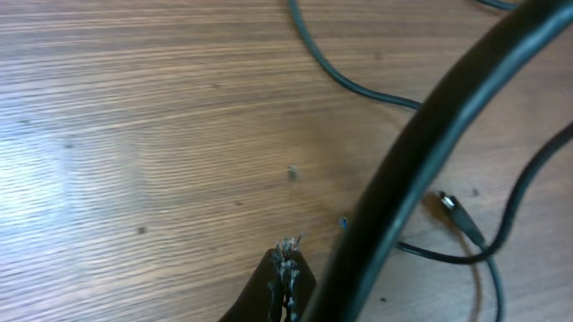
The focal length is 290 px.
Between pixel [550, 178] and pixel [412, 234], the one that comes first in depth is pixel [412, 234].
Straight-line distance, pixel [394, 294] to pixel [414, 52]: 19.3 cm.
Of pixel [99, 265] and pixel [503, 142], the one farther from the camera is pixel [503, 142].
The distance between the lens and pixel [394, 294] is 22.1 cm.
